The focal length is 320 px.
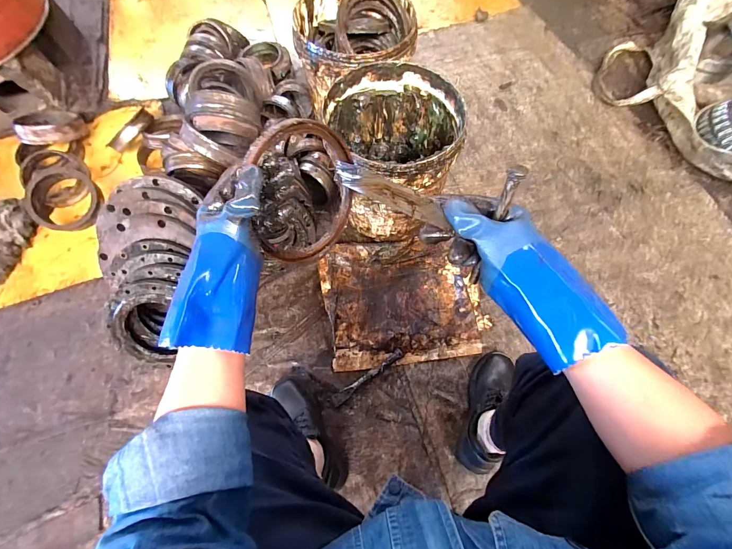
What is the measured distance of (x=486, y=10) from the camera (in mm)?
1140

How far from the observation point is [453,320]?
2.583 feet

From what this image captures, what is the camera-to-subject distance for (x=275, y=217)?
406 mm

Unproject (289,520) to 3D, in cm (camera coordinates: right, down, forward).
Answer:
(-8.5, 27.4, 35.5)

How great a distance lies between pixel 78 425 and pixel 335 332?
646 millimetres

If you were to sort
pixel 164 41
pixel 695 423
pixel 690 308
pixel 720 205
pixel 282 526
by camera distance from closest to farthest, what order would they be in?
pixel 695 423 → pixel 282 526 → pixel 690 308 → pixel 720 205 → pixel 164 41

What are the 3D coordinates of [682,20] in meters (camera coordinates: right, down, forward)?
(0.936, -0.750, 0.934)

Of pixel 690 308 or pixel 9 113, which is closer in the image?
pixel 690 308

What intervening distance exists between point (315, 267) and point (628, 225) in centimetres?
84.9

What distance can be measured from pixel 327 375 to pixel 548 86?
1.140 m

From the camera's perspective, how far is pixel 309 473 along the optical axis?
40.1 cm

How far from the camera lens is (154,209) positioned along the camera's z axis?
0.719 metres

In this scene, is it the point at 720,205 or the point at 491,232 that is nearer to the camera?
the point at 491,232

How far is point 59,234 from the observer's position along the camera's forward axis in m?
0.892

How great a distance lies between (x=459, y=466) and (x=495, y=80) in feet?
3.806

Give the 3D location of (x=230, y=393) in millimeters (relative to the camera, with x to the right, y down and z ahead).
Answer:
(-133, 117, 313)

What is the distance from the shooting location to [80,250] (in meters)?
0.900

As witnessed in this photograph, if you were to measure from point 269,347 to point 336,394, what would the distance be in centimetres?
20.5

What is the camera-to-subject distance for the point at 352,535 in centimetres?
29.9

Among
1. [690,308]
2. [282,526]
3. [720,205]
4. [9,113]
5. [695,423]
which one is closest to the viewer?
[695,423]

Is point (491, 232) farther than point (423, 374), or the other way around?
point (423, 374)

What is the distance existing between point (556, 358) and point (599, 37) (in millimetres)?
1342

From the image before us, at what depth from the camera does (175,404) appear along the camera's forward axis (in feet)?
0.960
